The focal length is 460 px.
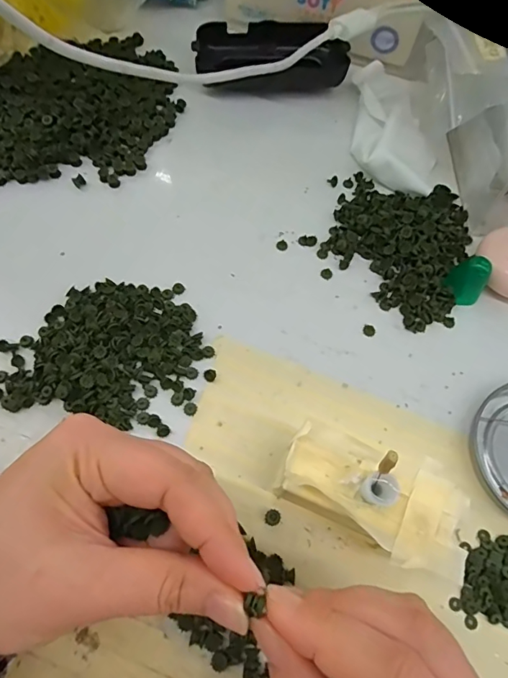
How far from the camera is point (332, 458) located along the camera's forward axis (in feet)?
0.708

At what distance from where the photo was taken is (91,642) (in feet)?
0.687

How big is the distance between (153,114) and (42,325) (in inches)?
6.79

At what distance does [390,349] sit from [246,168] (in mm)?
161

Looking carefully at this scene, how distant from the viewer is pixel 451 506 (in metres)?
0.210

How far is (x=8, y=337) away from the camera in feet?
0.857

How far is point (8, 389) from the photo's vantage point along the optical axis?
0.249m

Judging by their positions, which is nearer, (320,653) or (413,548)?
(320,653)

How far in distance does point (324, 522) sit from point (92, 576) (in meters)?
0.125

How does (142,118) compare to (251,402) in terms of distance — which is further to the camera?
(142,118)

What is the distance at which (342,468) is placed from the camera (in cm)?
21.5

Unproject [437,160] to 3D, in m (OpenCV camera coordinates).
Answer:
(0.132, -0.128, 0.332)

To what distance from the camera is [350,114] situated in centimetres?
34.7

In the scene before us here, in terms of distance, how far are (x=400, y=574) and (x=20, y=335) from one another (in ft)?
0.780

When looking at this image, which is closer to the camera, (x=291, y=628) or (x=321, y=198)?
(x=291, y=628)

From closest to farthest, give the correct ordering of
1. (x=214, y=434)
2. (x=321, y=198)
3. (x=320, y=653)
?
(x=320, y=653) → (x=214, y=434) → (x=321, y=198)

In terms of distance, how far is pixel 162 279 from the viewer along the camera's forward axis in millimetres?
281

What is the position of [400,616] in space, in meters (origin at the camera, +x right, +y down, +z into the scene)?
(0.046, 0.087, 0.145)

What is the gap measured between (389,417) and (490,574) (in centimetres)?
8.8

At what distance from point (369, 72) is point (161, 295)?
0.787 feet

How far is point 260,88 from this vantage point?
35.1cm

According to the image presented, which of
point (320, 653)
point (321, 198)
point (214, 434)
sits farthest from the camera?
point (321, 198)

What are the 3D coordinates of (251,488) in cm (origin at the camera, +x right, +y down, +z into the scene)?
(-0.1, 7.7, 24.1)
